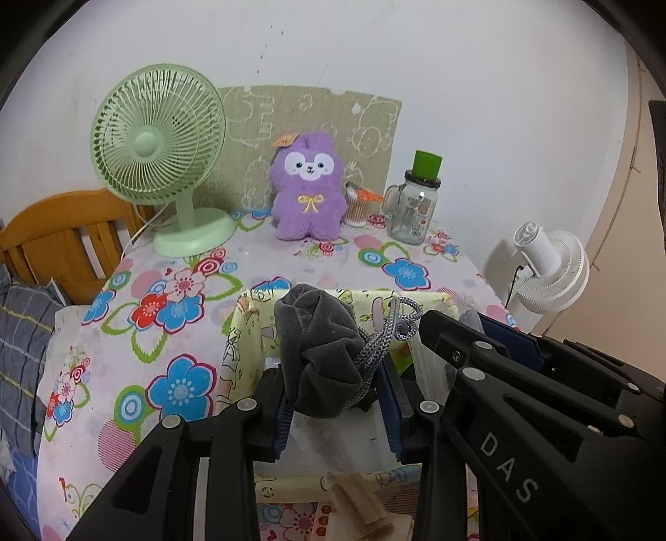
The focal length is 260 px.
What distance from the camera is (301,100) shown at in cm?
40.5

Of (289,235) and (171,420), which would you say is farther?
(289,235)

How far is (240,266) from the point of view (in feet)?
1.271

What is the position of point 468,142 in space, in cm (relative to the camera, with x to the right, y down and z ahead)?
(32.9, -37.0, 49.7)

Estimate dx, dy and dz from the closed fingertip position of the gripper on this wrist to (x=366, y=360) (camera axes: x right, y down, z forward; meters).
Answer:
(0.012, -0.008, -0.035)

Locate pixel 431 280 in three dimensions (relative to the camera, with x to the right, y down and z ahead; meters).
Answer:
(0.163, -0.018, 0.419)

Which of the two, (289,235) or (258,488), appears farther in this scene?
(289,235)

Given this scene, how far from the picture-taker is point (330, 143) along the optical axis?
45.0 centimetres

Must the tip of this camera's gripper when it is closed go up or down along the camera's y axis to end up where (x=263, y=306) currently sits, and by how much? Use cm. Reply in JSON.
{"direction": "up", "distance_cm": 2.1}

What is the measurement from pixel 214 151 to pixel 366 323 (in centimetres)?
30.6

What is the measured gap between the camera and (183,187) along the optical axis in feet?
1.016

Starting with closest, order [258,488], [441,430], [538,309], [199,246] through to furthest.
[441,430] < [258,488] < [199,246] < [538,309]

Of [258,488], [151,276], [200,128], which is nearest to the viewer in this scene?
[258,488]

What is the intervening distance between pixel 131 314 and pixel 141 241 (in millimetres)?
222

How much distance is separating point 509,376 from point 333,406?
0.062 m

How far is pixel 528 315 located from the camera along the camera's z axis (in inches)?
41.64

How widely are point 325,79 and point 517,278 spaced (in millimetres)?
721

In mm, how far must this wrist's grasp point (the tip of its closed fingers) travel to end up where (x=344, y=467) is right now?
131

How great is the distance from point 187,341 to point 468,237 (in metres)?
0.752

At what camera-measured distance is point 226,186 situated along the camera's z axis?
1.640 feet

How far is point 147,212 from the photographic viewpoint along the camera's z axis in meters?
0.456

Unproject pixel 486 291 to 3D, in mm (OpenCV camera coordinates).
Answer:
(280, 1, 419)

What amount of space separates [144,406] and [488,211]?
2.843ft

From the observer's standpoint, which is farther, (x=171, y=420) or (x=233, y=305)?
(x=233, y=305)

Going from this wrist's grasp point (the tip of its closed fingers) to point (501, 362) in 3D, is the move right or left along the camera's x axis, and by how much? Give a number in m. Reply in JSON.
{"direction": "right", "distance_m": 0.055}

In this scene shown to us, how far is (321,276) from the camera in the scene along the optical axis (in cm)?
39.3

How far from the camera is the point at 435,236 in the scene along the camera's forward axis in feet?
1.812
